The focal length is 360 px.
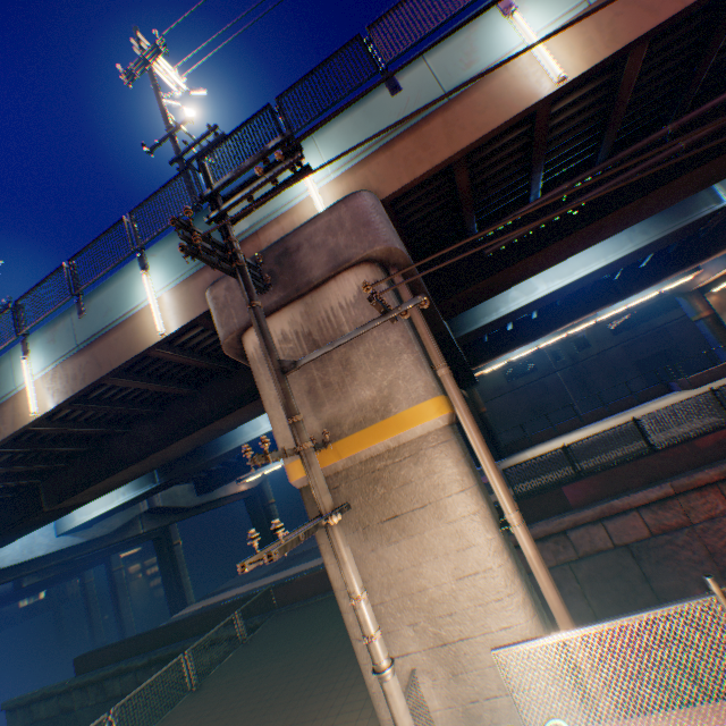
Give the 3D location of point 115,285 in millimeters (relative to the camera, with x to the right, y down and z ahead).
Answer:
(-6817, -2137, 9984)

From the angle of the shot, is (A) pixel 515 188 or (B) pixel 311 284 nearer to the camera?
(B) pixel 311 284

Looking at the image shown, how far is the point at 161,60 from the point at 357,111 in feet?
31.4

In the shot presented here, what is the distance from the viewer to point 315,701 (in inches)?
324

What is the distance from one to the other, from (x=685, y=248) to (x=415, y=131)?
24.2 meters

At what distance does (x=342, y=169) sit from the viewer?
26.2ft

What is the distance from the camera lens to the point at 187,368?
11.8 m

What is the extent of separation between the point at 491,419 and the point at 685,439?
33.0 m

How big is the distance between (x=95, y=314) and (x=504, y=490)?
1114 centimetres

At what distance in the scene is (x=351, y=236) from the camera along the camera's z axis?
6.79 meters

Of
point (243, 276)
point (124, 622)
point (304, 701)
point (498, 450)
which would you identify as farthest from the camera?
point (124, 622)

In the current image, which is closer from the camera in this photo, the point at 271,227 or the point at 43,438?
the point at 271,227

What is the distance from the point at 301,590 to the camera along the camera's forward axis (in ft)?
53.0

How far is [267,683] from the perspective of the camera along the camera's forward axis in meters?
10.0

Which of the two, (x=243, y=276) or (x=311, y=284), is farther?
(x=311, y=284)

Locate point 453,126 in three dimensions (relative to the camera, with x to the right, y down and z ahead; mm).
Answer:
(1804, -4731, 7262)

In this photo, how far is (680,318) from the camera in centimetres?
3956

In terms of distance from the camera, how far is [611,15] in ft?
21.3

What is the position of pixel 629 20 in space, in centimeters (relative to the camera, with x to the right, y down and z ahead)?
(469, -602, 639)

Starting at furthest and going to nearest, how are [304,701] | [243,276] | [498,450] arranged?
[498,450] > [304,701] > [243,276]

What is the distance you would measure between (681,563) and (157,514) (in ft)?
109

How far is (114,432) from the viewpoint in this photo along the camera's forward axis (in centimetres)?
1341

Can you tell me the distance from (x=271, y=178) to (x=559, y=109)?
20.8ft
